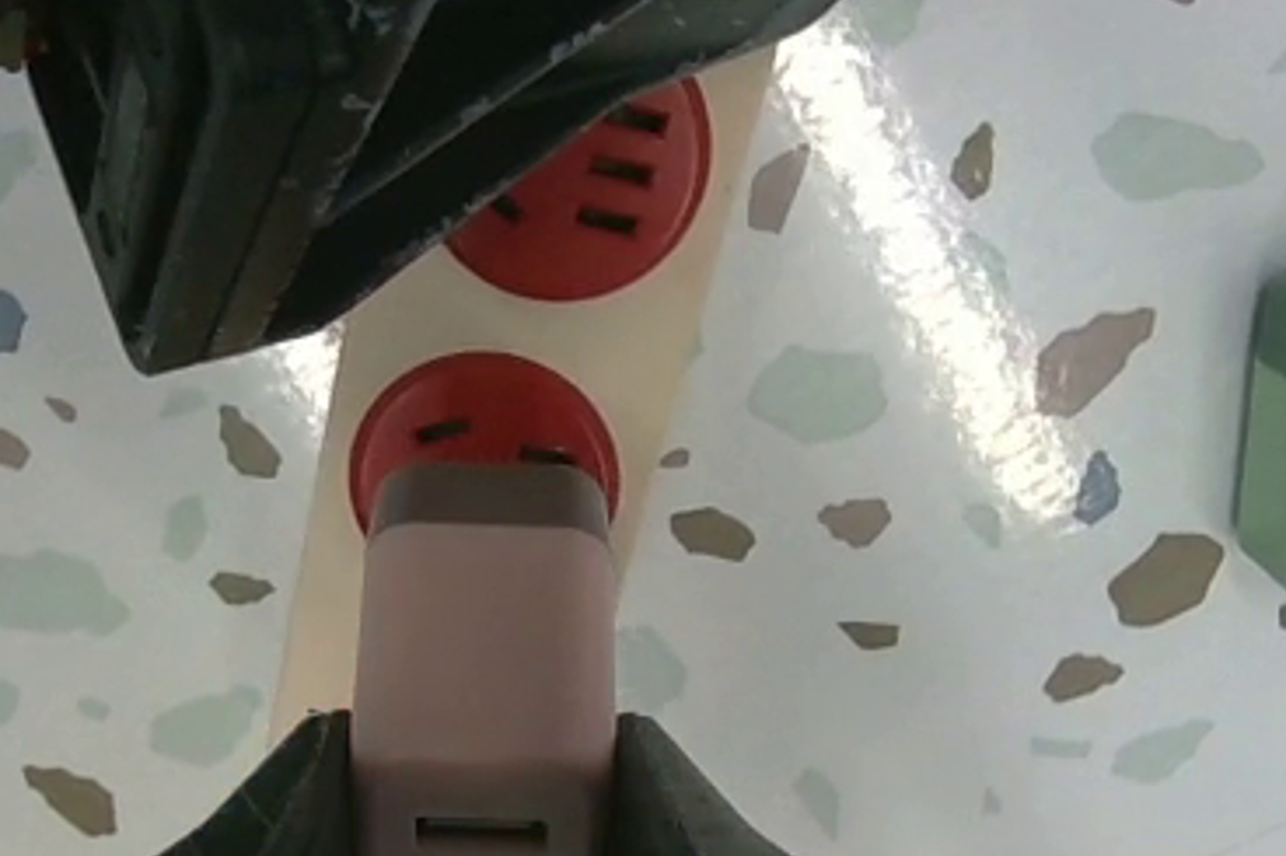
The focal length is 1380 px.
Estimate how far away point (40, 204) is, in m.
0.204
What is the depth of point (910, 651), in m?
0.229
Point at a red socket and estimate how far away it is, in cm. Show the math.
Position in the image: (473, 424)
Edge pixels: (350, 446), (605, 428)
Size in pixels = √((605 - 350)² + (446 - 428)²) = 256 px
Physical size ≈ 3.5 cm
Depth = focal length × physical size / size in pixels = 1380 × 3.5 / 256 = 18.9 cm
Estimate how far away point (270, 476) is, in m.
0.221
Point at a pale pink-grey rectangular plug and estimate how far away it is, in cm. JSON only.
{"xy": [473, 616], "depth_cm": 13.6}
